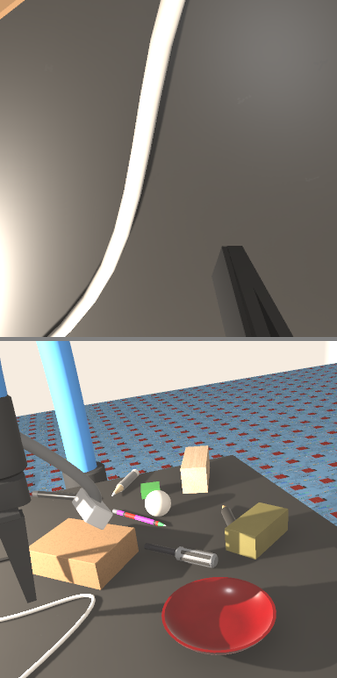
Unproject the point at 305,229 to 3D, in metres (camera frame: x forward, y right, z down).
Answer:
(0.148, 0.038, 0.017)

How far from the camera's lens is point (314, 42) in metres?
0.108

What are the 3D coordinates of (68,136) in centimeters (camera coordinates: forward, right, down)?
(11.6, -2.4, -0.8)

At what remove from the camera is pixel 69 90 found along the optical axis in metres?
0.107

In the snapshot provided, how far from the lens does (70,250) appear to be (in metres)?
0.145

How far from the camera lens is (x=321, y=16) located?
104mm

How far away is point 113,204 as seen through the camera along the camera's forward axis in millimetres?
133

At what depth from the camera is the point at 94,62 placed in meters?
0.104

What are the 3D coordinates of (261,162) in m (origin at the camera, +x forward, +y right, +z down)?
(0.129, 0.022, -0.001)

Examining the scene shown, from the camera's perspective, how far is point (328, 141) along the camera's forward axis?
0.127m

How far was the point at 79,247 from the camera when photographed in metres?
0.144

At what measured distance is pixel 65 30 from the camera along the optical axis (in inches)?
3.85
